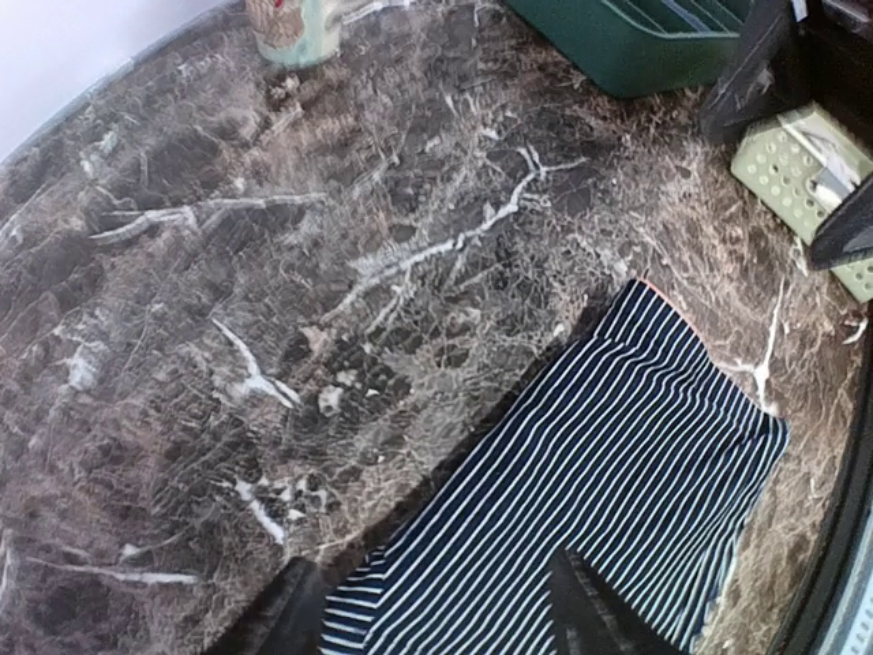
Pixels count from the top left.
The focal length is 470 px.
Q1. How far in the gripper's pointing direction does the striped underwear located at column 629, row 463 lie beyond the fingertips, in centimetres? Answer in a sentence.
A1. In the pointing direction, the distance still to close between the jaws and the striped underwear located at column 629, row 463 is 12.2 centimetres.

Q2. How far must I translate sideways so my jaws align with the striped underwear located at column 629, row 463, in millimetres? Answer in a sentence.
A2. The lateral offset of the striped underwear located at column 629, row 463 from the gripper fingertips is 109 millimetres right.

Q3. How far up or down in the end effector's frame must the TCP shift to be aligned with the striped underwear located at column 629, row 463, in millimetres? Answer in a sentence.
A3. The up/down move of the end effector in its own frame that lines it up with the striped underwear located at column 629, row 463 is 75 millimetres down.

